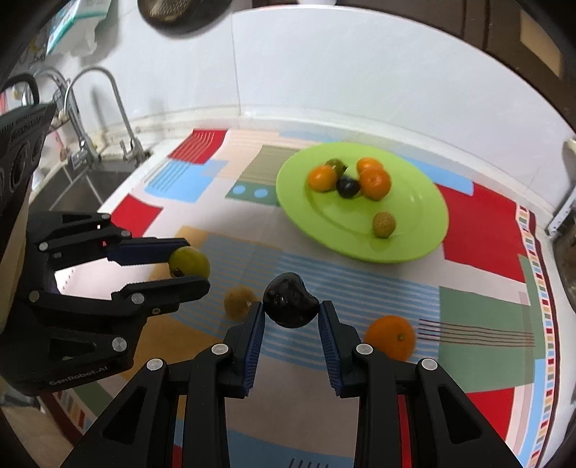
Check which of the orange located at x=391, y=337 and the plate located at x=425, y=248 is farther from the camera.
Answer: the plate
Camera distance of the brown fruit located at x=238, y=301? In cm, please.
Answer: 16.2cm
Kindly provide the distance between the orange located at x=391, y=337 and the surface at x=382, y=313. In cm, please.
Answer: 4.5cm
Hey, which is nearer the camera, the surface at x=323, y=81 or the dark glossy fruit located at x=290, y=304?
Answer: the dark glossy fruit located at x=290, y=304
I'd like the distance from the camera to the tap located at x=124, y=115. In cm, please.
Answer: 28.0cm
dist the plate located at x=425, y=248 to the dark glossy fruit located at x=290, y=304? In cm, please.
Answer: 16.2cm
Tell me the distance from the camera to the surface at x=229, y=201. In cm, please.
Answer: 26.2cm
